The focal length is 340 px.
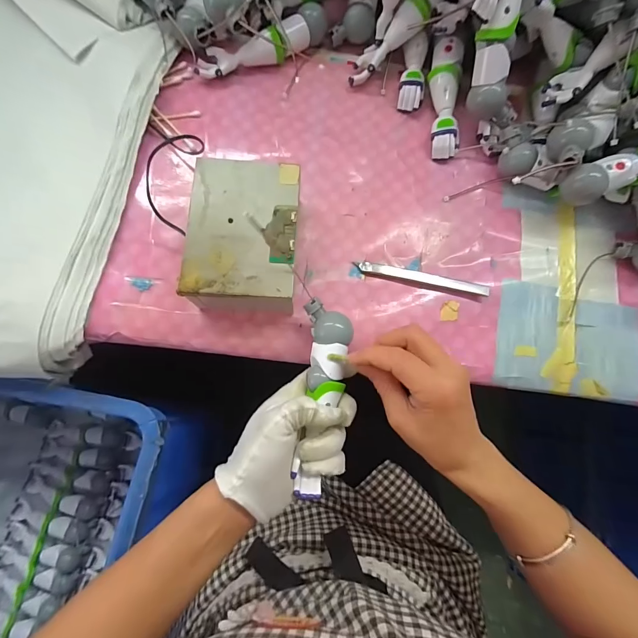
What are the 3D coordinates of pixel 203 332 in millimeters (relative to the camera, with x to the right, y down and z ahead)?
(-110, 13, 328)

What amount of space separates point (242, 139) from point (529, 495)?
427mm

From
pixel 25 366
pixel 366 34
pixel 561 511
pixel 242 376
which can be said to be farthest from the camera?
pixel 242 376

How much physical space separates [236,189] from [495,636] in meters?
1.291

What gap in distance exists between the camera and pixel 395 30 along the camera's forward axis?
1.187 ft

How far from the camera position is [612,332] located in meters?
0.344

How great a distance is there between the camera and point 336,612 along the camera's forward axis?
0.764 feet

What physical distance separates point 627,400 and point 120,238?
523mm

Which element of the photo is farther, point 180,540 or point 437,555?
point 437,555

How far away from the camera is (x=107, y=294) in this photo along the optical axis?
0.328 metres

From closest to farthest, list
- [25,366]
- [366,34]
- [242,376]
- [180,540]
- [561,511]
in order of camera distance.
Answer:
[180,540] → [561,511] → [25,366] → [366,34] → [242,376]

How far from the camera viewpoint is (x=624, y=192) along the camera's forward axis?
1.146 feet

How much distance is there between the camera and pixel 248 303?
330 millimetres

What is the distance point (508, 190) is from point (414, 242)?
12.0 cm

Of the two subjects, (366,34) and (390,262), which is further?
(366,34)

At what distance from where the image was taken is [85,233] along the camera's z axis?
331 millimetres

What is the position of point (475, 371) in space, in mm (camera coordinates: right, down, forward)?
(153, 51, 334)

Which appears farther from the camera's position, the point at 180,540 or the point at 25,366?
the point at 25,366

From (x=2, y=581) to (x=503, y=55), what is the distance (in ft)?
3.331

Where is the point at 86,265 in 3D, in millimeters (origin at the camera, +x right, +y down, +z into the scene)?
(-221, -51, 327)

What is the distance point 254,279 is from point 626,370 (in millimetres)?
371

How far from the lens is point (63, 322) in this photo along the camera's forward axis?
1.038 ft

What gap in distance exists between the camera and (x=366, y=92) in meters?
0.389
